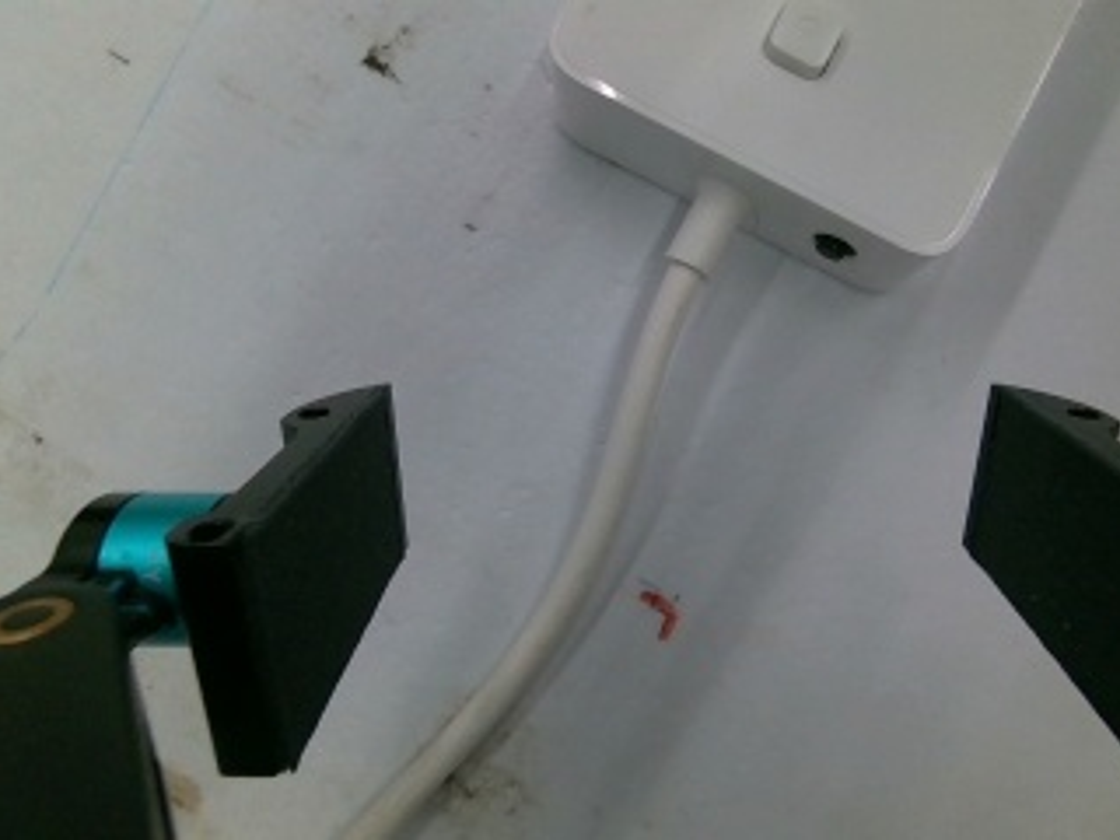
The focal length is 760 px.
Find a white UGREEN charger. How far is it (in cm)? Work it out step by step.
Position in the image: (838, 103)
Edges: (579, 143), (1009, 143)
Apparent size = 1009 - 579 = 430 px
Real size: about 8.5 cm
Depth = focal length * real size / apparent size = 760 * 8.5 / 430 = 15.0 cm
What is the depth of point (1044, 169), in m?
0.17
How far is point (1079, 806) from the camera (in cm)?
16.3
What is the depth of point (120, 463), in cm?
16.5
